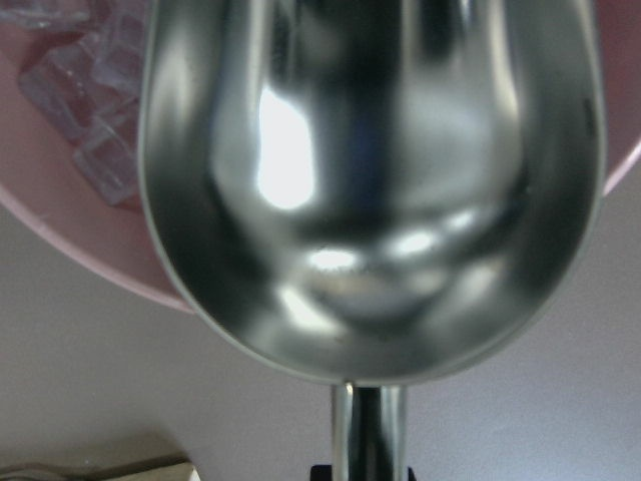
Prompt: Depth estimate for the surface at 150,196, please.
Response: about 10.7 cm

Prompt: Measure how far the surface at 163,277 and the surface at 362,208 are from each other.
Response: about 6.3 cm

Prompt: Find the distance between the surface at 536,178 and the surface at 150,196.
Response: about 9.2 cm

Prompt: What's the depth to the surface at 163,277?
Response: about 13.7 cm

Prompt: Range to the surface at 188,42?
Response: about 11.1 cm

Prompt: Tell me how far into the scene the surface at 595,116 sits, measured from the camera.
Response: about 10.9 cm

